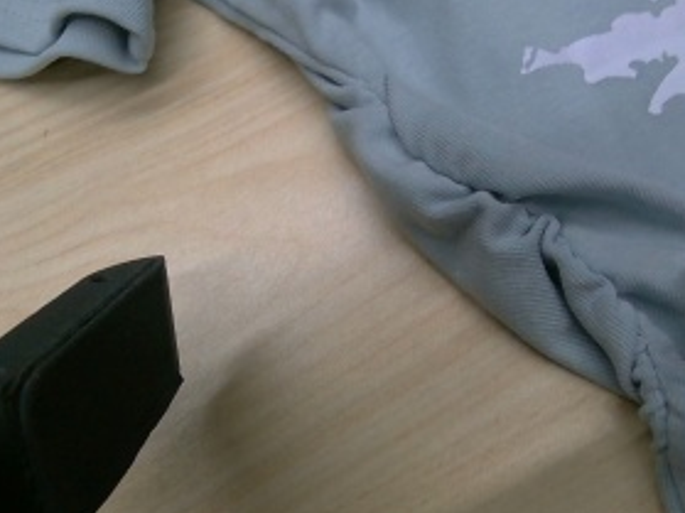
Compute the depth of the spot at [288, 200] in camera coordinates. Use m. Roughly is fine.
The camera is 0.12 meters from the spot at [288, 200].
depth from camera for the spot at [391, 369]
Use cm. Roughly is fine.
The depth is 10 centimeters.
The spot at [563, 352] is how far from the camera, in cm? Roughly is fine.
That's 9 centimeters.
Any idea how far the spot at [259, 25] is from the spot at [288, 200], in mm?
It's about 48 millimeters.
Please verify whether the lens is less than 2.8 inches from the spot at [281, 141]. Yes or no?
No
